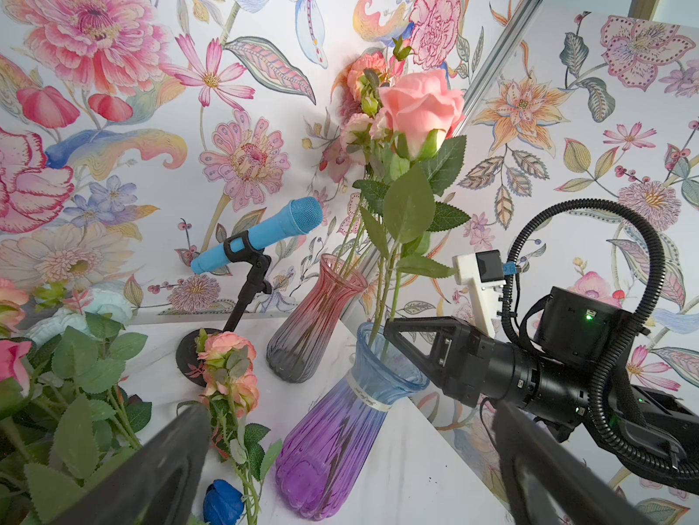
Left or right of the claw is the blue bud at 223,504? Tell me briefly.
Confirmed: left.

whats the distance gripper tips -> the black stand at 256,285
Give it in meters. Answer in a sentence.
Distance is 0.377 metres.

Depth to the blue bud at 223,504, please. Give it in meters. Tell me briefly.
Depth: 0.298 metres.

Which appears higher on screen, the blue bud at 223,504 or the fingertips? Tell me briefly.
The fingertips are higher in the picture.

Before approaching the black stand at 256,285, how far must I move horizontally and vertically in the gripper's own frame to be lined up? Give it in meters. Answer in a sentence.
Move 0.145 metres left and 0.149 metres down.

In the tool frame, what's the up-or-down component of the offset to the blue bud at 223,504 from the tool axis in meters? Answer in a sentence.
The blue bud at 223,504 is 0.257 metres down.

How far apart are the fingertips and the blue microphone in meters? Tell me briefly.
My estimate: 0.326 metres.

